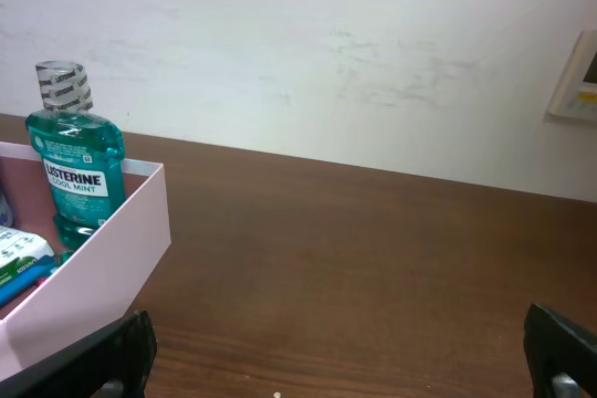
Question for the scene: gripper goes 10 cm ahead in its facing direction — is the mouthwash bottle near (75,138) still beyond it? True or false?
True
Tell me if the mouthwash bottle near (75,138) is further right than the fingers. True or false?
False
